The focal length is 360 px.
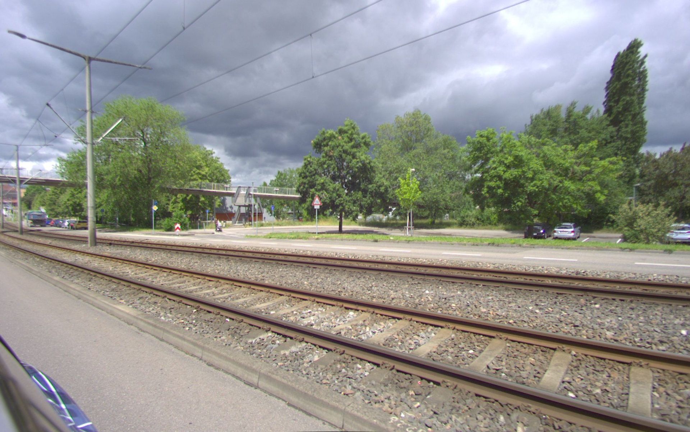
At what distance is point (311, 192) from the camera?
3489 cm

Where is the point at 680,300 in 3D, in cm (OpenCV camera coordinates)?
(501, 122, 526)

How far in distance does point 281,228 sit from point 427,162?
71.2ft

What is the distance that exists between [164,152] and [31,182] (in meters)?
19.1

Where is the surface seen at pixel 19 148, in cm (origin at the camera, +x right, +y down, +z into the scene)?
(-3549, -717, 3970)

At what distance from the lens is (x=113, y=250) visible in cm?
1712

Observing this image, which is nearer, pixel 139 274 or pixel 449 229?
pixel 139 274

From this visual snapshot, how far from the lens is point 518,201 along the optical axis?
20.0 metres

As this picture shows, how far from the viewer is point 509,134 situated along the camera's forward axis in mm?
21725

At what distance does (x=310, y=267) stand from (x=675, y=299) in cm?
738

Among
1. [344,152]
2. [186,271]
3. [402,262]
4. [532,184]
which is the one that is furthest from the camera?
[344,152]

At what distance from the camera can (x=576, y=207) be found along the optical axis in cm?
2140

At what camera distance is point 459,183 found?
4639 centimetres

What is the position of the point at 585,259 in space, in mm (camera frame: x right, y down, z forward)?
(7829, 1383, 11407)

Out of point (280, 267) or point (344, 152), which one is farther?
point (344, 152)

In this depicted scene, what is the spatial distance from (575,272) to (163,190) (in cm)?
5496

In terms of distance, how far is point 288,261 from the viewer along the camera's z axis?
419 inches

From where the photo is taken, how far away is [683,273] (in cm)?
839

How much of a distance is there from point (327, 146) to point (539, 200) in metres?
20.3

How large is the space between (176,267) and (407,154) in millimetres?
38170

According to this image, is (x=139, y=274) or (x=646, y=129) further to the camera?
(x=646, y=129)

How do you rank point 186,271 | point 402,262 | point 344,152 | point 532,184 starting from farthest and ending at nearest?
point 344,152 → point 532,184 → point 402,262 → point 186,271

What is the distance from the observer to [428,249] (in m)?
16.6
